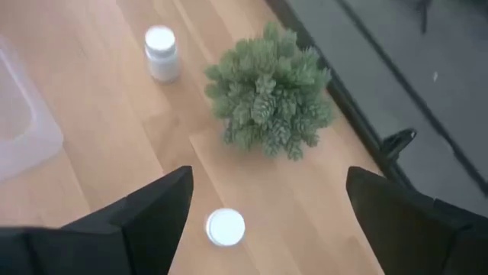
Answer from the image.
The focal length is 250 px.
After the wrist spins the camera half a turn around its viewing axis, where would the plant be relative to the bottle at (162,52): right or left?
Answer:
Left
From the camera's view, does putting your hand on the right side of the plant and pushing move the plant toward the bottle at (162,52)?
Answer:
Yes
